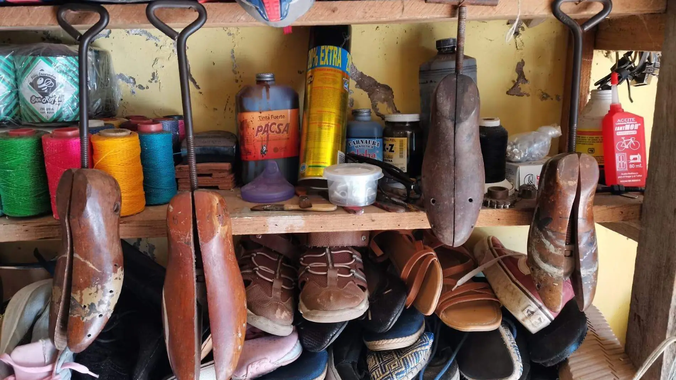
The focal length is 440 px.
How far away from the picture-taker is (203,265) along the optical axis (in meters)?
0.53

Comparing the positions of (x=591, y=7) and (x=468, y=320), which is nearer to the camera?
(x=591, y=7)

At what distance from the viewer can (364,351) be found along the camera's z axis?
0.81m

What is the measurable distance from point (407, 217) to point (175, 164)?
44cm

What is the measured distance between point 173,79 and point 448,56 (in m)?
0.54

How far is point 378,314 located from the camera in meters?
0.73

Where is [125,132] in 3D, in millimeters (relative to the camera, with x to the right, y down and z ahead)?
(-304, -83, 625)

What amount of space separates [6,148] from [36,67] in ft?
0.54

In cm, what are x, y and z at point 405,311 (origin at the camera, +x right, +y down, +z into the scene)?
(12, 22, 79)

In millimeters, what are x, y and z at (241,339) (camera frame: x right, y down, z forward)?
(-126, 195, 570)

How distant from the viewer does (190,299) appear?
0.54 m

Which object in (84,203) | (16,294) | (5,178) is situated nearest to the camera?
(84,203)

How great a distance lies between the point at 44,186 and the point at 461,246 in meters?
0.74

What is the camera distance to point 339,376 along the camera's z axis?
749 millimetres

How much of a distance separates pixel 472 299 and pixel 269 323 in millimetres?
352

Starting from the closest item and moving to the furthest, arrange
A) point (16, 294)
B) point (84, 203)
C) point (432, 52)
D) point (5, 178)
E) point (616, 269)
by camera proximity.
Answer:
point (84, 203), point (5, 178), point (16, 294), point (432, 52), point (616, 269)

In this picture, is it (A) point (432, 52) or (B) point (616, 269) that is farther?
(B) point (616, 269)

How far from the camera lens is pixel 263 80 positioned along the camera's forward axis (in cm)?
77

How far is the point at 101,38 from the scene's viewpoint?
856 mm

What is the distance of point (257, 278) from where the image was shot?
0.77 metres

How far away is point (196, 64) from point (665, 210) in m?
0.84

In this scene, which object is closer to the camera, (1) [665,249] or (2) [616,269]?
(1) [665,249]

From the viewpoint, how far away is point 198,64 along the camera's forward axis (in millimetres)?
879
